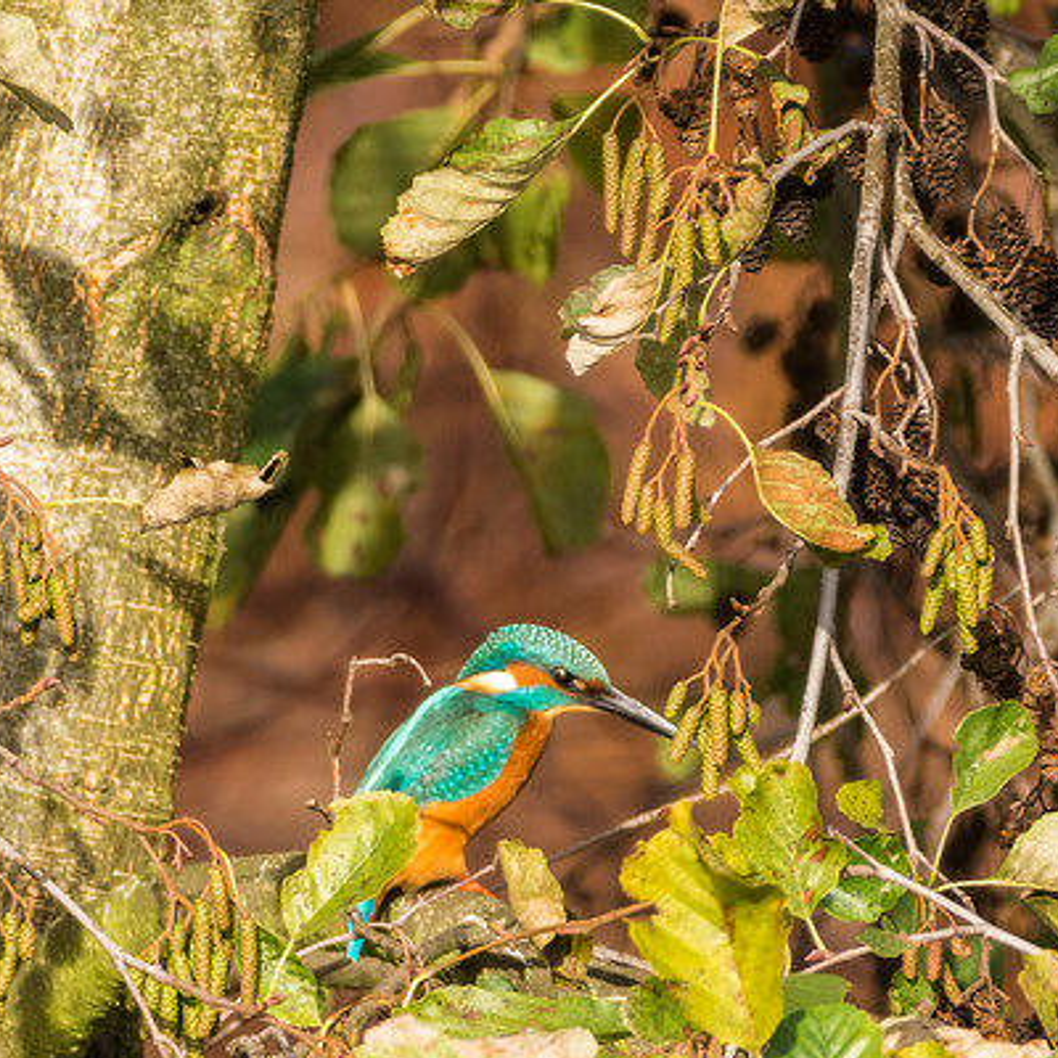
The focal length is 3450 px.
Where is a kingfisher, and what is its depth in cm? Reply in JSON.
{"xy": [488, 744], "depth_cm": 116.3}
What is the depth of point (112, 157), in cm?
97.6
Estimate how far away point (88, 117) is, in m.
0.975
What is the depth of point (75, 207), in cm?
97.4
